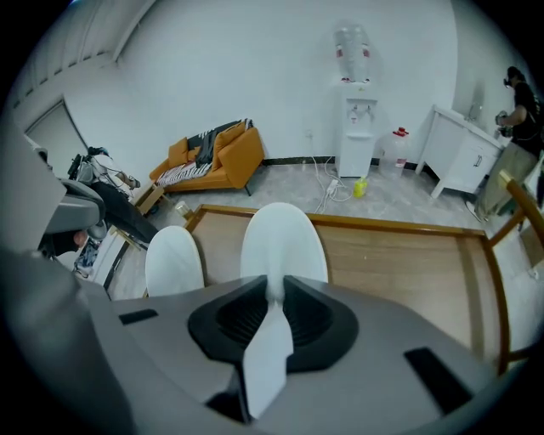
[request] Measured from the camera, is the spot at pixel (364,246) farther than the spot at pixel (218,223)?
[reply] nope
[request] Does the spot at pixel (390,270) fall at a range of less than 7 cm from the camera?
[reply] nope
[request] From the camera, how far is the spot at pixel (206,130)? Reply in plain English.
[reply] In this image, the depth of the spot at pixel (206,130) is roughly 143.4 cm.
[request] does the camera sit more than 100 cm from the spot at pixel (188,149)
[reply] yep
